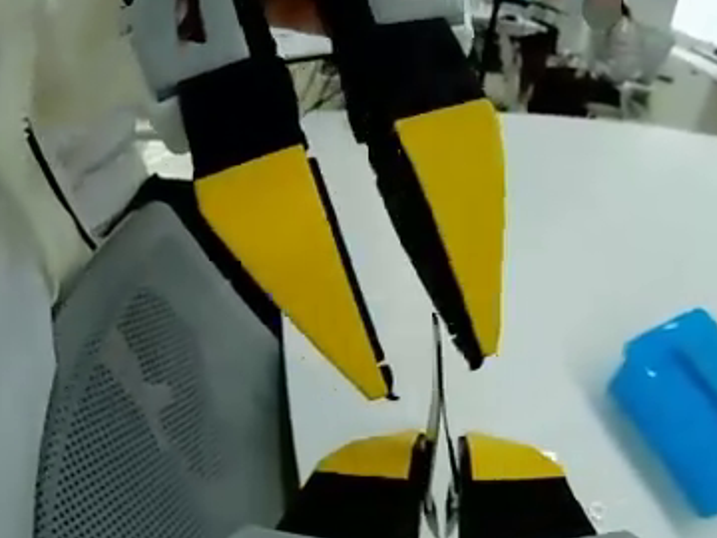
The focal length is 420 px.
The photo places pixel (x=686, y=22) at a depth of 336.3cm.
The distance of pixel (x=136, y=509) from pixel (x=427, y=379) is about 22.9cm.
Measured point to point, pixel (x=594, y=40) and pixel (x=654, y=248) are 206.0cm apart.
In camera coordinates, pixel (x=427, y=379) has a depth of 31.7cm.
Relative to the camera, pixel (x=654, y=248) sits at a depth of 43.7cm.
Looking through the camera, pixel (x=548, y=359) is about 32.5cm away.
